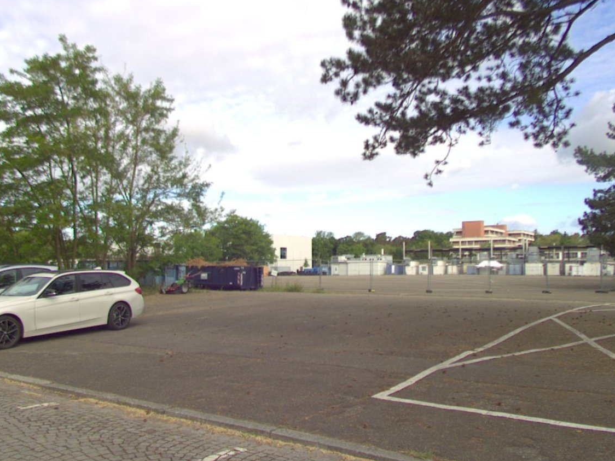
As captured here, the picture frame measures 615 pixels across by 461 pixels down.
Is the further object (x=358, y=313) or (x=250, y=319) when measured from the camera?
(x=358, y=313)

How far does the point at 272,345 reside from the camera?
10.0m

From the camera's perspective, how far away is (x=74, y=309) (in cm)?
1137

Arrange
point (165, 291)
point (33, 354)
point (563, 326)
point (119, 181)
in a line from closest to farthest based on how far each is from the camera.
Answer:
point (33, 354) → point (563, 326) → point (119, 181) → point (165, 291)

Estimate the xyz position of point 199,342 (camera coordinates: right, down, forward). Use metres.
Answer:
(-2.13, 2.13, 10.48)

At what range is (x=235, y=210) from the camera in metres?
25.5

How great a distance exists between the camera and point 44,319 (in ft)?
35.4

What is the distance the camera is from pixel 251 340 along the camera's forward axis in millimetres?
10650

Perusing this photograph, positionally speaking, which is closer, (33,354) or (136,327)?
(33,354)

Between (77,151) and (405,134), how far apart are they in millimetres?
13374

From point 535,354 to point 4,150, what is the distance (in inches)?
676

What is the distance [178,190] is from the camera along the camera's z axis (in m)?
25.9

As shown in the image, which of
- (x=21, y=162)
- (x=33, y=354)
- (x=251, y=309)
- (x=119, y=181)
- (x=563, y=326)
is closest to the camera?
(x=33, y=354)

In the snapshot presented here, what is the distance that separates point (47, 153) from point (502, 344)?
16.8m

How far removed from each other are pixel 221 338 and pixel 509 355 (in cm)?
547

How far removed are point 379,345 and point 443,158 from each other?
442cm

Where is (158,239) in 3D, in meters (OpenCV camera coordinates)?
(-7.09, 0.41, 25.41)

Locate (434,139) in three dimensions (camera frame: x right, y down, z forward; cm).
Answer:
(289, -203, 1299)

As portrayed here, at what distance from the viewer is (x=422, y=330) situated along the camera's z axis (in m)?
11.8

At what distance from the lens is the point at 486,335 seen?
10.9 meters

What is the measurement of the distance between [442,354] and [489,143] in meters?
5.54

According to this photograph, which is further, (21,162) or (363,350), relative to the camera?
(21,162)

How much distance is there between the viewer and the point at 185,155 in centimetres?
2801
